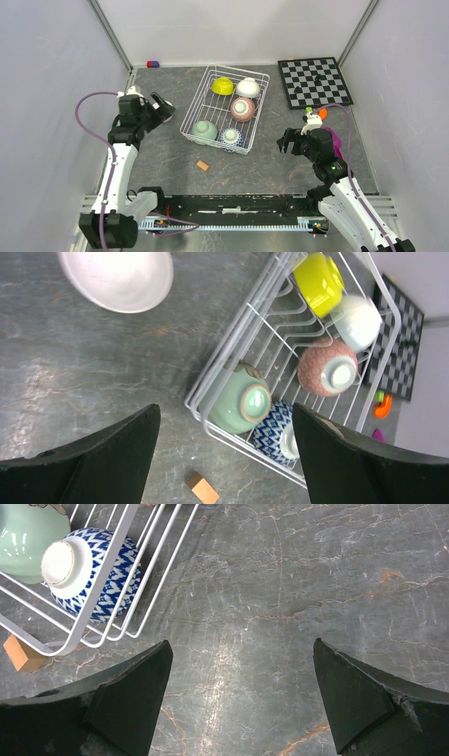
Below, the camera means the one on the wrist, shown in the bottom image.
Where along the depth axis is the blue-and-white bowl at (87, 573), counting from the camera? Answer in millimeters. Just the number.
257

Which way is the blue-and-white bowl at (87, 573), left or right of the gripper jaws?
left

